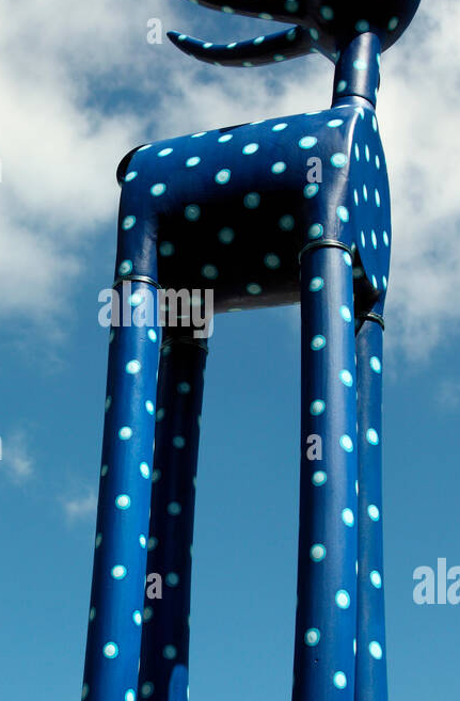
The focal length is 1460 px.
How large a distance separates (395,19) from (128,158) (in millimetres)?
1483

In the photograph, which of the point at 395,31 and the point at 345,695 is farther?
the point at 395,31

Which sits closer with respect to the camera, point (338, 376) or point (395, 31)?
point (338, 376)

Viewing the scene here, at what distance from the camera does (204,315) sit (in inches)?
262

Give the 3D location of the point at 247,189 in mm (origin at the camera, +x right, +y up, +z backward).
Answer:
(71, 680, -6196)

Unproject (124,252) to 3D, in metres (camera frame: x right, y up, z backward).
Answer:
(-0.46, 0.43, -6.37)

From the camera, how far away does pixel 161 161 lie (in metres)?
6.47

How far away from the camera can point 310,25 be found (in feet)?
23.4

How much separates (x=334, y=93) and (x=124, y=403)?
6.07ft

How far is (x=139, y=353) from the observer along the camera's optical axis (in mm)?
6137

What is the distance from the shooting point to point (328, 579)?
5466 mm

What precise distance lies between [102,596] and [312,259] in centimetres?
161

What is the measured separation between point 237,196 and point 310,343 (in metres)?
0.75

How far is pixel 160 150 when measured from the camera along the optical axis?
21.4 feet

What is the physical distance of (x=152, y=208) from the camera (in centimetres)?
638

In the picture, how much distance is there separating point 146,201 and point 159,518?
4.64 ft

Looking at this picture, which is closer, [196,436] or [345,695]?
[345,695]

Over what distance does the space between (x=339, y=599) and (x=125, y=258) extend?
5.97 ft

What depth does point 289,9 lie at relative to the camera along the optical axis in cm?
713

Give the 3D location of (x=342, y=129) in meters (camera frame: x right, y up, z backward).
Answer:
(0.47, 0.93, -6.20)

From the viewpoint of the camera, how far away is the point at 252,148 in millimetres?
6249
